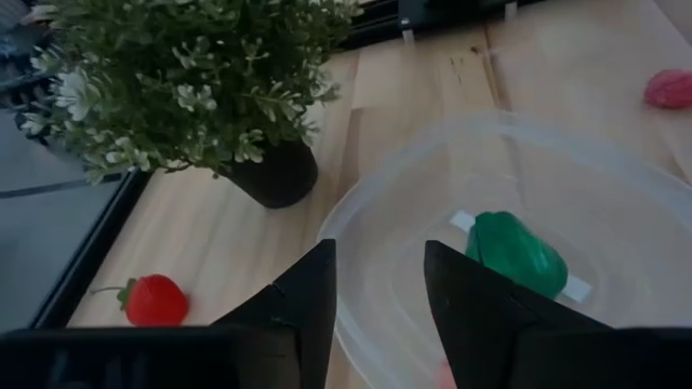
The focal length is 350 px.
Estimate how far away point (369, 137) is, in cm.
32.8
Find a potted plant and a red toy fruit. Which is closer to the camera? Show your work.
Potted plant: pixel (190, 76), depth ≈ 18.2 cm
Red toy fruit: pixel (668, 88), depth ≈ 23.9 cm
Compare the depths: 18.2 < 23.9
Closer: potted plant
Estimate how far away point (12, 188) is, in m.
2.521
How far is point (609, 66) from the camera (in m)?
0.283
